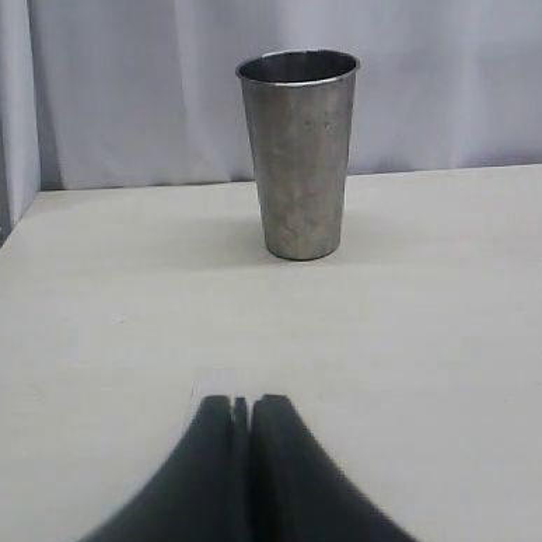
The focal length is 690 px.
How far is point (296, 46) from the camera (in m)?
0.622
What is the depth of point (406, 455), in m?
0.371
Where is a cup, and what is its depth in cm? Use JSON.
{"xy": [297, 151], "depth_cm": 49.7}
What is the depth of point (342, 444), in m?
0.382
